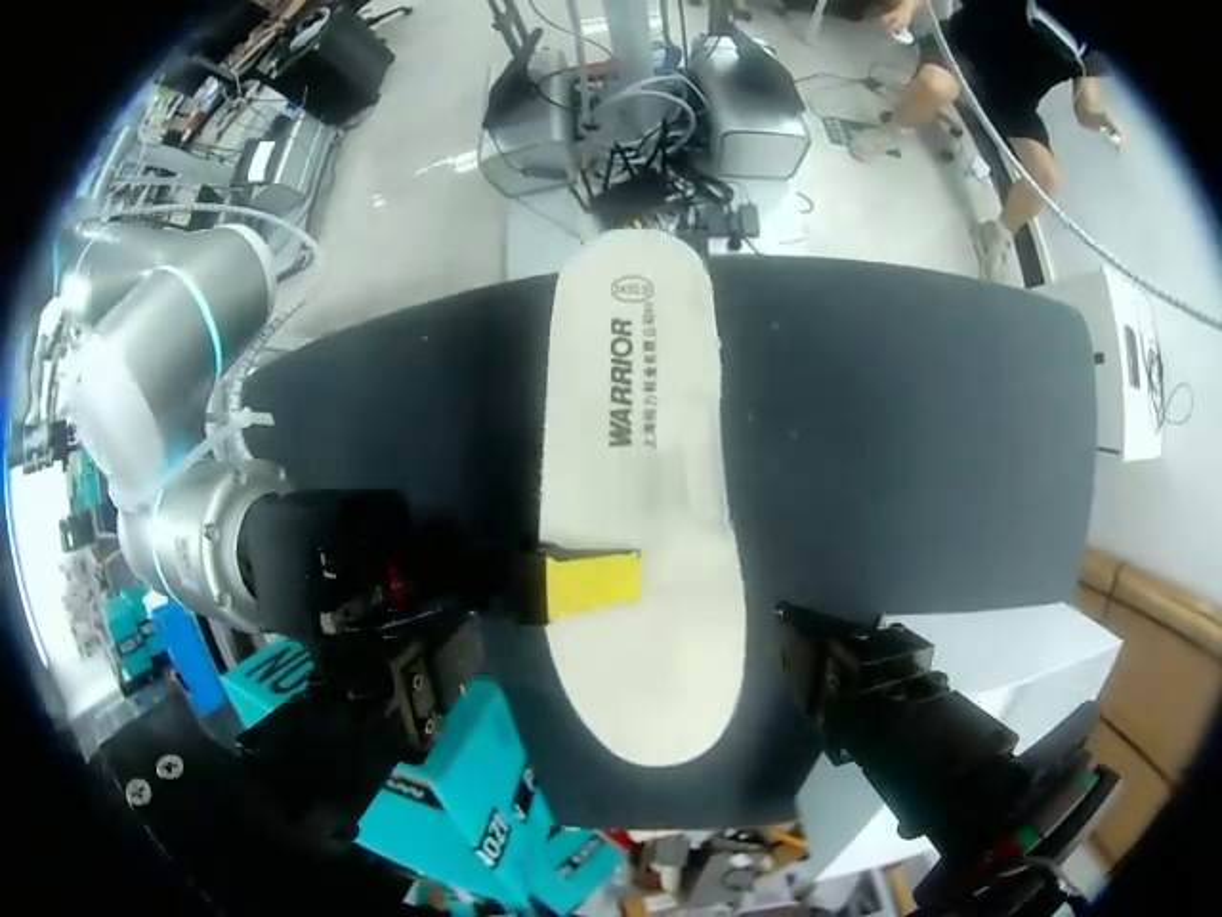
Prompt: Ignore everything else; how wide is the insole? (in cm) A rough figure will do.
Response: 7

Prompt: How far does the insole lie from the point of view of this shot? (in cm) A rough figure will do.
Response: 15

